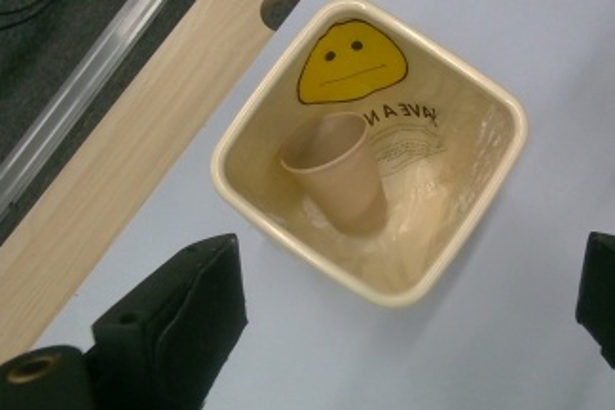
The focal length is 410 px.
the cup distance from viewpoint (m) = 0.353
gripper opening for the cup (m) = 0.064
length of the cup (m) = 0.104
